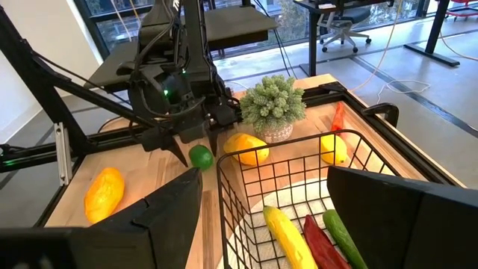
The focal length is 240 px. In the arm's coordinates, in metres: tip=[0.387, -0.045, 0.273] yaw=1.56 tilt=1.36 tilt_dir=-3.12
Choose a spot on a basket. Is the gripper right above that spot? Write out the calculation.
Basket: at (282, 183)
Going straight down, the gripper lands: below the picture
Gap right in the picture ≈ 0.026 m
Gap up in the picture ≈ 0.256 m
Picture right, in the arm's axes = (cos(yaw), sin(yaw)) = (cos(1.56), sin(1.56)) = (0.011, 1.000)
Picture up, in the arm's axes = (-sin(yaw), cos(yaw)) = (-1.000, 0.011)
Move = gap right · picture right + gap up · picture up = 0.026 · (0.011, 1.000) + 0.256 · (-1.000, 0.011) = (-0.256, 0.029) m
Target = tip + move = (0.387, -0.045) + (-0.256, 0.029) = (0.131, -0.016) m
Length of the move = √((-0.256)² + 0.029²) = 0.258 m
Lined up (within 0.02 m)? 0.258 ≥ 0.02, so no
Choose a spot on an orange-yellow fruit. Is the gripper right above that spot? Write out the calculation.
Orange-yellow fruit: at (103, 196)
Going straight down, the gripper lands: below the picture
Gap right in the picture ≈ -0.309 m
Gap up in the picture ≈ 0.229 m
Picture right, in the arm's axes = (cos(yaw), sin(yaw)) = (cos(1.56), sin(1.56)) = (0.011, 1.000)
Picture up, in the arm's axes = (-sin(yaw), cos(yaw)) = (-1.000, 0.011)
Move = gap right · picture right + gap up · picture up = -0.309 · (0.011, 1.000) + 0.229 · (-1.000, 0.011) = (-0.232, -0.306) m
Target = tip + move = (0.387, -0.045) + (-0.232, -0.306) = (0.155, -0.351) m
Length of the move = √((-0.232)² + (-0.306)²) = 0.384 m
Lined up (within 0.02 m)? 0.384 ≥ 0.02, so no
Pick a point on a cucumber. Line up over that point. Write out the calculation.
Cucumber: at (334, 225)
Going straight down, the gripper lands: below the picture
Gap right in the picture ≈ 0.088 m
Gap up in the picture ≈ 0.143 m
Picture right, in the arm's axes = (cos(yaw), sin(yaw)) = (cos(1.56), sin(1.56)) = (0.011, 1.000)
Picture up, in the arm's axes = (-sin(yaw), cos(yaw)) = (-1.000, 0.011)
Move = gap right · picture right + gap up · picture up = 0.088 · (0.011, 1.000) + 0.143 · (-1.000, 0.011) = (-0.142, 0.090) m
Target = tip + move = (0.387, -0.045) + (-0.142, 0.090) = (0.245, 0.045) m
Length of the move = √((-0.142)² + 0.090²) = 0.168 m
Lined up before the move (within 0.02 m)? 0.168 ≥ 0.02, so no
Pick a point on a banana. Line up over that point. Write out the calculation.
Banana: at (282, 229)
Going straight down, the gripper lands: below the picture
Gap right in the picture ≈ 0.013 m
Gap up in the picture ≈ 0.136 m
Picture right, in the arm's axes = (cos(yaw), sin(yaw)) = (cos(1.56), sin(1.56)) = (0.011, 1.000)
Picture up, in the arm's axes = (-sin(yaw), cos(yaw)) = (-1.000, 0.011)
Move = gap right · picture right + gap up · picture up = 0.013 · (0.011, 1.000) + 0.136 · (-1.000, 0.011) = (-0.136, 0.014) m
Target = tip + move = (0.387, -0.045) + (-0.136, 0.014) = (0.251, -0.031) m
Length of the move = √((-0.136)² + 0.014²) = 0.137 m
Lined up before the move (within 0.02 m)? 0.137 ≥ 0.02, so no
